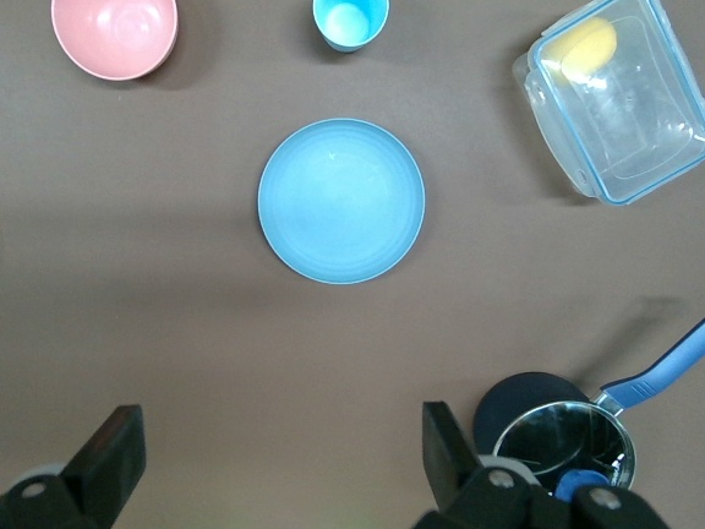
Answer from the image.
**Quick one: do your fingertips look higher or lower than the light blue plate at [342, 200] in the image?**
The fingertips are lower in the image.

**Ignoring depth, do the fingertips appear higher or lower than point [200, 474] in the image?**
The fingertips are higher in the image.

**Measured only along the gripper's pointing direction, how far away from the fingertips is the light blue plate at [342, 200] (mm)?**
433mm in the pointing direction.

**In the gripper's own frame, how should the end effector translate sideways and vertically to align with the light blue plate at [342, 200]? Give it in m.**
You'd move 0.047m to the right and 0.056m up.

